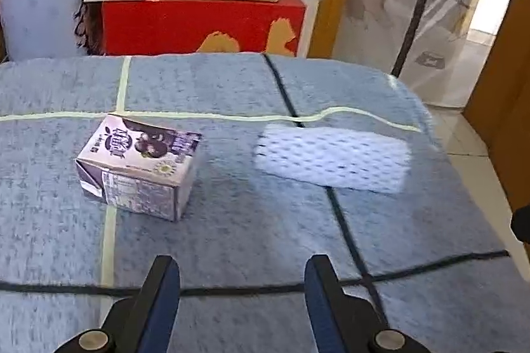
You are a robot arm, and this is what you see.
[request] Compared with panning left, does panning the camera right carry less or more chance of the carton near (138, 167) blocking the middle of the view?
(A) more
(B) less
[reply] B
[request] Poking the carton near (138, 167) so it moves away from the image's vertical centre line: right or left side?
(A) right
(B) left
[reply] A
